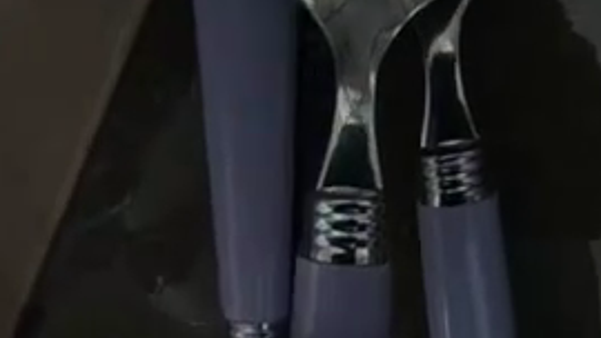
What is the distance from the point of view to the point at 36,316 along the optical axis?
16.5 cm

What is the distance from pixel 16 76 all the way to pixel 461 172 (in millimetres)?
90

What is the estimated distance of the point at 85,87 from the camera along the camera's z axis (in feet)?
0.47

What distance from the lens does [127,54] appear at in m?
0.14

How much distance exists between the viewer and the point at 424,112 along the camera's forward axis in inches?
4.87

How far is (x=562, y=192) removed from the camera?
0.13 m

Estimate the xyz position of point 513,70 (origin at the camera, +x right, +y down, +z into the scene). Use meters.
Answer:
(0.035, -0.016, 0.124)

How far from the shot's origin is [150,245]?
0.498 ft

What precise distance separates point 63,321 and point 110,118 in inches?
2.06

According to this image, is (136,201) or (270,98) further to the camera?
(136,201)

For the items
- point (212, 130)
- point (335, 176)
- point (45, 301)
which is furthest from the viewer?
point (45, 301)

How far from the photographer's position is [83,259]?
15.7cm

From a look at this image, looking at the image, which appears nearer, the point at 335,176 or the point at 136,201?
the point at 335,176

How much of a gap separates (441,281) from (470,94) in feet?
0.11

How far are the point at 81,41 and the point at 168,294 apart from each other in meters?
0.06

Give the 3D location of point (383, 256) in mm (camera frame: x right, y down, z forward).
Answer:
(11, 12, 94)

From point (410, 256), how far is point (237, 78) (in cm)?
4.8

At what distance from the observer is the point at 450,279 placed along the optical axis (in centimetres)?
12.0

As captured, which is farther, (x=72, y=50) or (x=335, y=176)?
(x=72, y=50)

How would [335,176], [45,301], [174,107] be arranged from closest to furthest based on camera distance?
1. [335,176]
2. [174,107]
3. [45,301]

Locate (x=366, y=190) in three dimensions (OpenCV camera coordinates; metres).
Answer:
(0.008, 0.003, 0.095)

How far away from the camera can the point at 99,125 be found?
146 millimetres

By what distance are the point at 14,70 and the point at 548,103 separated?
0.10 meters
